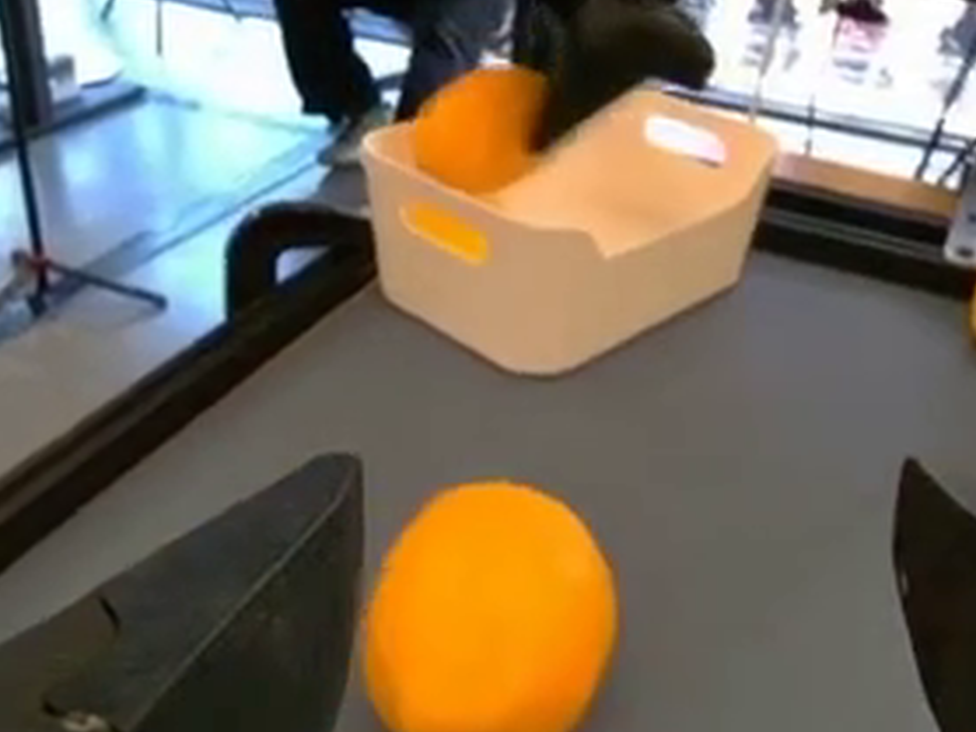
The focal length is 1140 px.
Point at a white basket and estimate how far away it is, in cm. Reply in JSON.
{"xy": [547, 267], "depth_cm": 49.8}
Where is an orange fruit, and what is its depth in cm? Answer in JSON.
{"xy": [494, 593], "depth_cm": 31.3}
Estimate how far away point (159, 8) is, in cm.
383.4
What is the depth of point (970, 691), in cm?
9.0
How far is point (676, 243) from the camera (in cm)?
54.8
